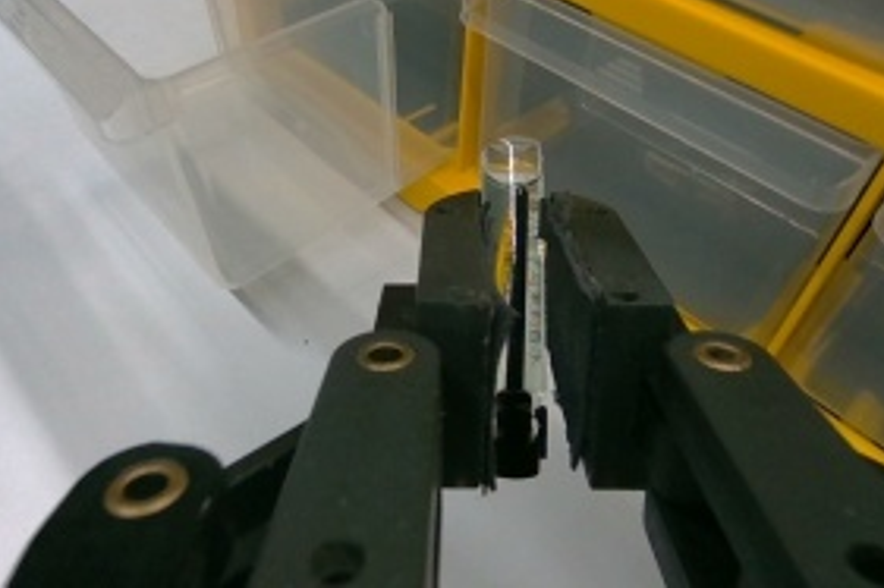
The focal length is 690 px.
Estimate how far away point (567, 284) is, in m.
0.082
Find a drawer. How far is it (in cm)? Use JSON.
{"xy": [706, 180], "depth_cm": 18.0}
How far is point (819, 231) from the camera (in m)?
0.162
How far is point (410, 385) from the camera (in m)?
0.065
